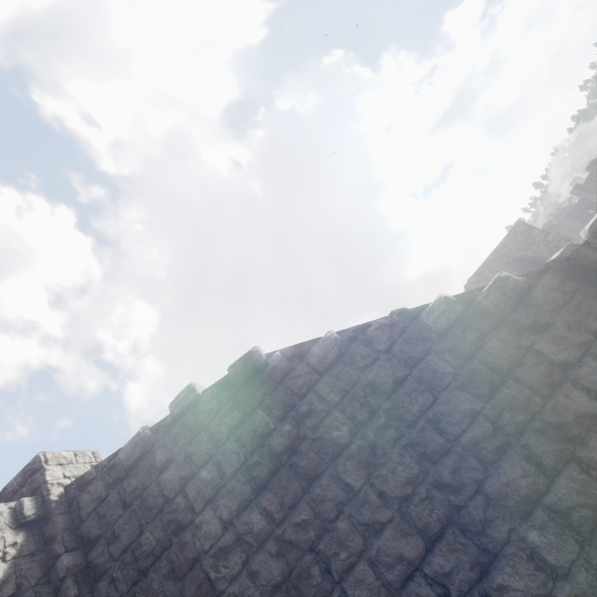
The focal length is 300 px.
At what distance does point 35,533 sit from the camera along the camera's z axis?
491 cm

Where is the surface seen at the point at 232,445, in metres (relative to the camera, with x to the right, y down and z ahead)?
(-1.06, 2.37, 4.81)

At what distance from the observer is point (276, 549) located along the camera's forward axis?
3990 millimetres

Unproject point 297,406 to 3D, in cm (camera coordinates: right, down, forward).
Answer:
(-2, 171, 474)

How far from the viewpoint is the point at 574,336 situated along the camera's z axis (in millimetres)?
4008

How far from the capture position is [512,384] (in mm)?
3973

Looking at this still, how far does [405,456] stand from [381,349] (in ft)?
4.94

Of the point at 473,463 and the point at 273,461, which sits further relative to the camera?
the point at 273,461

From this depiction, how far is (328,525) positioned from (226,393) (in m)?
2.51

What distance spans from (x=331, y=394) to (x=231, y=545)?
2.49 m

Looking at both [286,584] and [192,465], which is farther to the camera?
[192,465]

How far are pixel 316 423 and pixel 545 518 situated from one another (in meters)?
2.80

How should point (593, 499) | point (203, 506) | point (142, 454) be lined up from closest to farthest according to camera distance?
point (593, 499) < point (203, 506) < point (142, 454)

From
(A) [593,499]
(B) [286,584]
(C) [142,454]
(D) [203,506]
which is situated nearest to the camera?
(A) [593,499]

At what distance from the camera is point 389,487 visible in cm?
389

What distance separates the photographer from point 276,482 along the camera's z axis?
435cm

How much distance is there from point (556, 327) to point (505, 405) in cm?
133

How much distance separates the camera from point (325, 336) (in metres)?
5.08

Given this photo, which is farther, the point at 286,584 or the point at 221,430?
the point at 221,430

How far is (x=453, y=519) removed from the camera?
3.55 meters

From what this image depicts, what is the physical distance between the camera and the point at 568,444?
3.54m

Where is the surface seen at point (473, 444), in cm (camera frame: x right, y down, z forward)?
(224, 187, 381)

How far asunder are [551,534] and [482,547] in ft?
2.38
